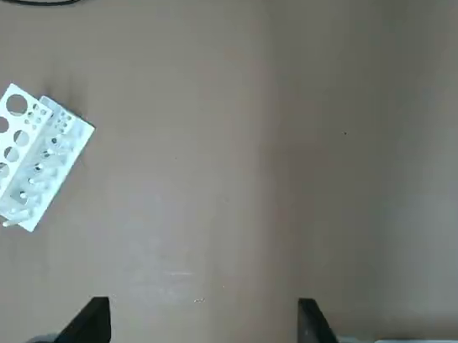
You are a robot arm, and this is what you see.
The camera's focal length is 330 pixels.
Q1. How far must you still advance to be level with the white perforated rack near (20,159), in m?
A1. 0.317

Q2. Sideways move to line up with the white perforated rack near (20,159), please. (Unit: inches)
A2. 11.4 to the left

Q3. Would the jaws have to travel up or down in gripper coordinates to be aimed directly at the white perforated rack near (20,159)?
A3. up

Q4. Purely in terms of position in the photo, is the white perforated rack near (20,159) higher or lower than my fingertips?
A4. higher

